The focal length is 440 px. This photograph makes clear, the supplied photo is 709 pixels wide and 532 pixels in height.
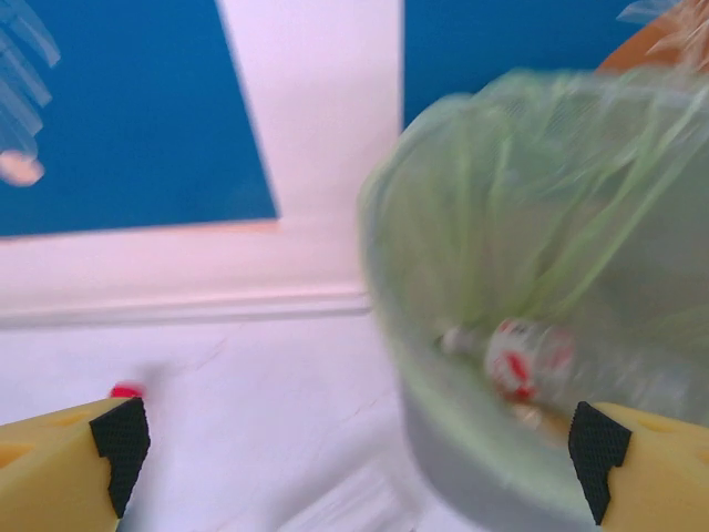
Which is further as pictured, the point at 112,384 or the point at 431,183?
the point at 112,384

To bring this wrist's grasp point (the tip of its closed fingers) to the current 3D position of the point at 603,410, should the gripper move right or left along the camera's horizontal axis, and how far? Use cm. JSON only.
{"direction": "right", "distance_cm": 4.7}

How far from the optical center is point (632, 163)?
0.30 m

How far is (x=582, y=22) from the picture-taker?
0.31 m

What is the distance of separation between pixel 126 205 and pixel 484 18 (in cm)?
36.0

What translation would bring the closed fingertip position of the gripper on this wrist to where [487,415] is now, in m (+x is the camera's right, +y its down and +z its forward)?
(0.050, 0.023, 0.071)

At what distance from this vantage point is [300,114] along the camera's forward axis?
35.8cm

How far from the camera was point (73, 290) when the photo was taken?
537mm

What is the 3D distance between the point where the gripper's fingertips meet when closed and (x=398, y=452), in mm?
358

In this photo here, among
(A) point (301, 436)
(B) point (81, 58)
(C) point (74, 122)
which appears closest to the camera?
(B) point (81, 58)

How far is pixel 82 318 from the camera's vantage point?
54.8cm

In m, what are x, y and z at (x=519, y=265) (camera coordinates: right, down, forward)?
(0.147, 0.000, 0.383)

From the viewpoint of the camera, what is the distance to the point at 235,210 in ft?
1.44

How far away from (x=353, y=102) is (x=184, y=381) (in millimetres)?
348

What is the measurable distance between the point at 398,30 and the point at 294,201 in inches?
7.25

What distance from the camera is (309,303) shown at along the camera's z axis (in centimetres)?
53.7

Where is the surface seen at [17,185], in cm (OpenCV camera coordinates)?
(-31.8, -7.6, 40.9)

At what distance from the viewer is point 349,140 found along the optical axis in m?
0.38

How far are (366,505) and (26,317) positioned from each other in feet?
1.60

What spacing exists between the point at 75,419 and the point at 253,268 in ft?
1.43

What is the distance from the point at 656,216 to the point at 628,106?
8.5cm

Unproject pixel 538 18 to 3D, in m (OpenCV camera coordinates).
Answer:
(0.131, -0.174, 0.303)

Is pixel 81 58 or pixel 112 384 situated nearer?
pixel 81 58

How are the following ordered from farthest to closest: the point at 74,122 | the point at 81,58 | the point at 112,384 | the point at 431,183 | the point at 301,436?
the point at 112,384 → the point at 301,436 → the point at 74,122 → the point at 81,58 → the point at 431,183

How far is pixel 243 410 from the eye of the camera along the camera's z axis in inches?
17.99

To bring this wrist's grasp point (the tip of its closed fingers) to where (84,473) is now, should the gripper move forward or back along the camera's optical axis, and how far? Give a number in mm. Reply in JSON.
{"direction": "back", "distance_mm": 19}

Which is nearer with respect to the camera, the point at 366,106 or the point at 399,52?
the point at 399,52
